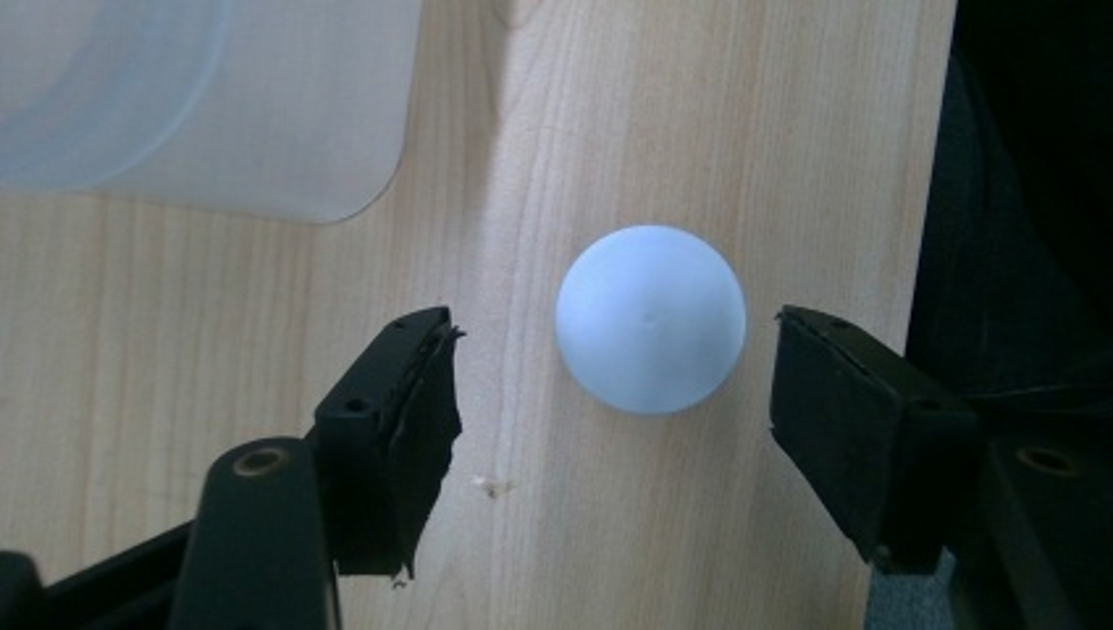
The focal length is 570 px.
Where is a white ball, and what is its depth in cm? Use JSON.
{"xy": [652, 303], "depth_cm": 12.1}
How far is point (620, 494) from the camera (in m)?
0.176
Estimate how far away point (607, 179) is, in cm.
17.3
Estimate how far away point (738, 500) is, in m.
0.172
